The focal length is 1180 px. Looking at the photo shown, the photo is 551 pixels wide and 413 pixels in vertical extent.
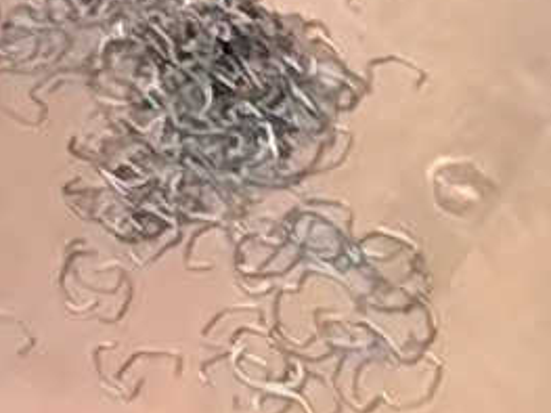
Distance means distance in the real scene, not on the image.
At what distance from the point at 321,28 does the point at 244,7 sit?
0.155ft

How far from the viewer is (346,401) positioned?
0.548m

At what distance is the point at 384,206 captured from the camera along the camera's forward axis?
598 mm

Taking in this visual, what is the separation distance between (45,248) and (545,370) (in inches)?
9.89

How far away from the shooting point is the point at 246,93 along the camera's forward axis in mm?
626

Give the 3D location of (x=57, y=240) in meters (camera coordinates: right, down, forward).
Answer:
(-0.108, 0.016, 0.595)

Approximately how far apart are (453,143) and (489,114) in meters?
0.028

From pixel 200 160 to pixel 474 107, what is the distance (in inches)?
5.88

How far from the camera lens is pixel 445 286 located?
0.574 metres

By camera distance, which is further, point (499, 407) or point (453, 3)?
point (453, 3)

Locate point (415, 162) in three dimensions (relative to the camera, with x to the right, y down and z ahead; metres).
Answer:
(0.073, -0.023, 0.610)

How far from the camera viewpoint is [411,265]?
0.581m

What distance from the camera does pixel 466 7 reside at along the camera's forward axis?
26.33 inches

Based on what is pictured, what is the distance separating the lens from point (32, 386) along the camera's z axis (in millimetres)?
562

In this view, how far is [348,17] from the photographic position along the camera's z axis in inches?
26.32

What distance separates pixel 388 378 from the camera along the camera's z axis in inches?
21.76

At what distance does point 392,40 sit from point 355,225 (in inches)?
4.91

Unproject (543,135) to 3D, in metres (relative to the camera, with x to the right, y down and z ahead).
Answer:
(0.142, -0.038, 0.615)

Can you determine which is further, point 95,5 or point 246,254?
point 95,5
